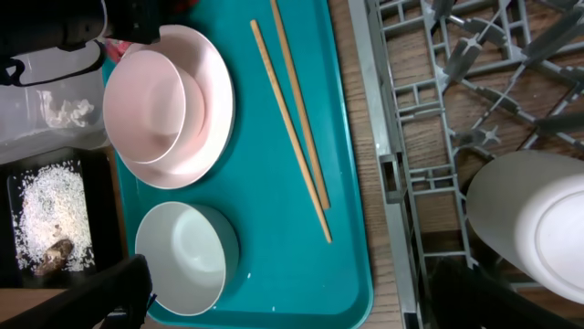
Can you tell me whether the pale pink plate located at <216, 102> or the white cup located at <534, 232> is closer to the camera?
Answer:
white cup
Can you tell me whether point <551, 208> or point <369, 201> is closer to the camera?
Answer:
point <551, 208>
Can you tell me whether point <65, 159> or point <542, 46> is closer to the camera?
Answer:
point <542, 46>
